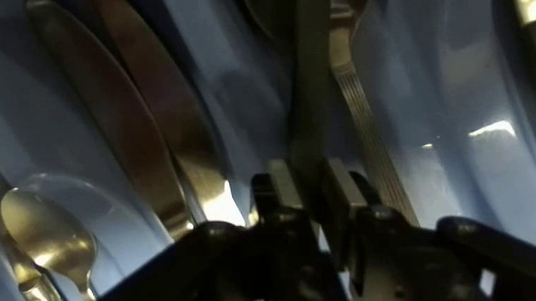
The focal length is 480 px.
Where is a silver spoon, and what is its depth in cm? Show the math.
Position in the image: (47, 230)
Edges: (3, 197), (91, 270)
Size in the image = √((91 − 3)² + (270 − 197)²) = 114 px
True size ≈ 4.5 cm
Distance from the camera = focal length × true size ÷ size in the image = 480 × 4.5 ÷ 114 = 18.9 cm
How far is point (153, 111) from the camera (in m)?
0.169
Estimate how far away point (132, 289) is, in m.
0.100
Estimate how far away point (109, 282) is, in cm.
19.8
